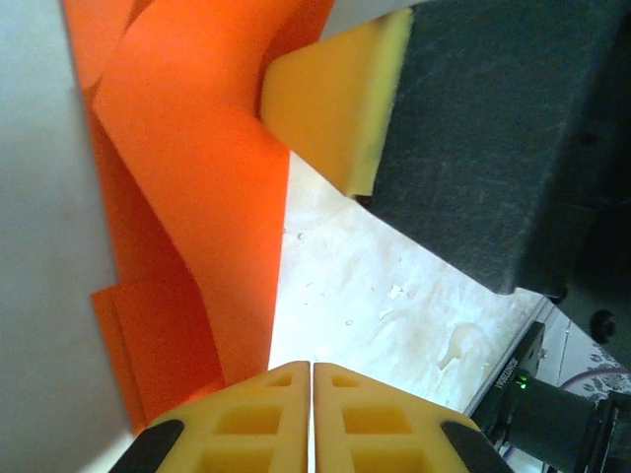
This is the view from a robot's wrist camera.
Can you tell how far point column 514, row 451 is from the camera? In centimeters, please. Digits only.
34.2
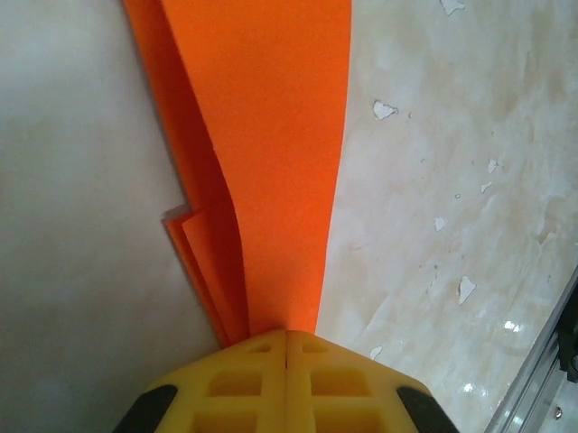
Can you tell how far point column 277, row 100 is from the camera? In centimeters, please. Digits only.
7.8
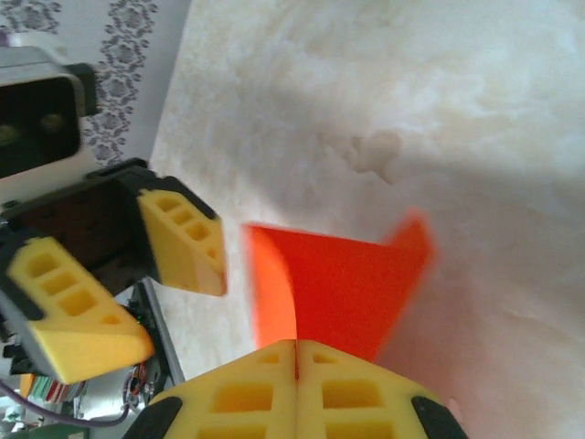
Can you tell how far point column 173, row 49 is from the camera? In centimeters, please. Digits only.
65.1
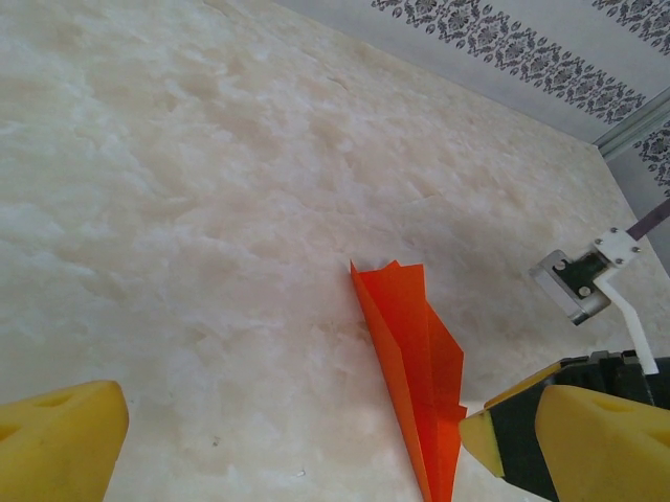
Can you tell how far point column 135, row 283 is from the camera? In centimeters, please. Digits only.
26.8
